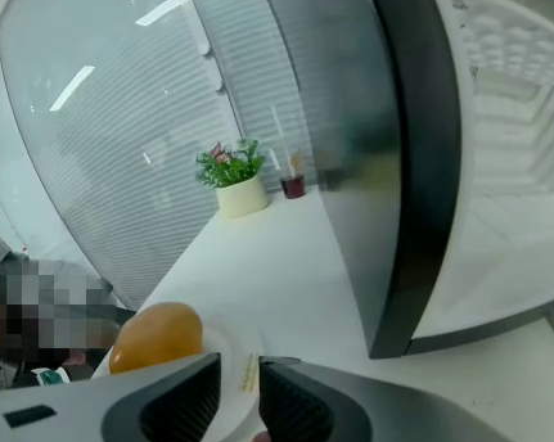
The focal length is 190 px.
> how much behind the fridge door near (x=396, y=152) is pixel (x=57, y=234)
68.0 centimeters.
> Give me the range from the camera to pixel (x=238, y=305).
19.7 centimeters.
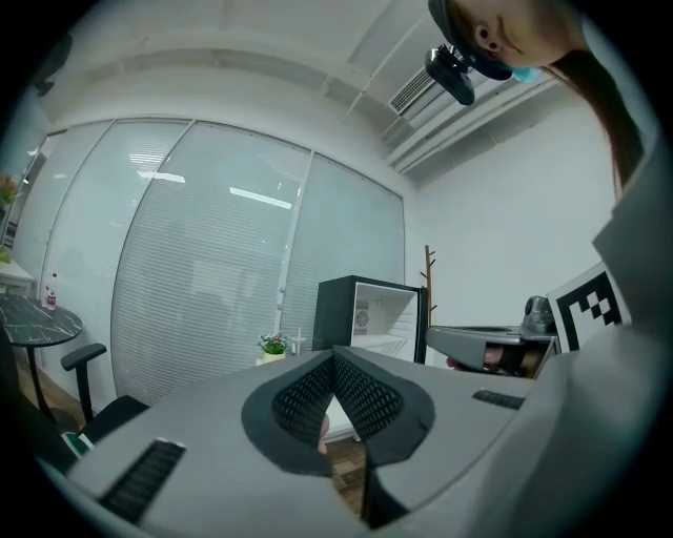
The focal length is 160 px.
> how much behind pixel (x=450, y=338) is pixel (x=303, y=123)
106.5 centimeters.
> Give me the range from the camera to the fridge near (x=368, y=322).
82.9 centimeters.
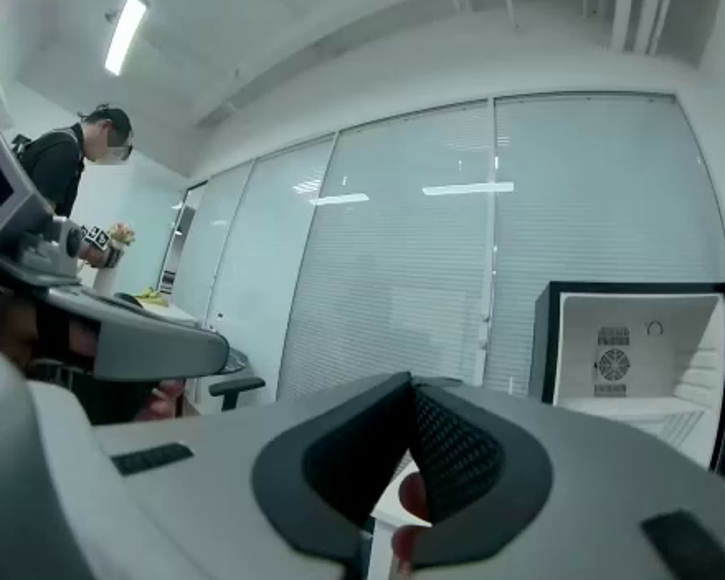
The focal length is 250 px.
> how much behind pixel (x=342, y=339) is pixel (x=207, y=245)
114.3 centimeters.
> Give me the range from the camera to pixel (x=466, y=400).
7.9 centimeters.
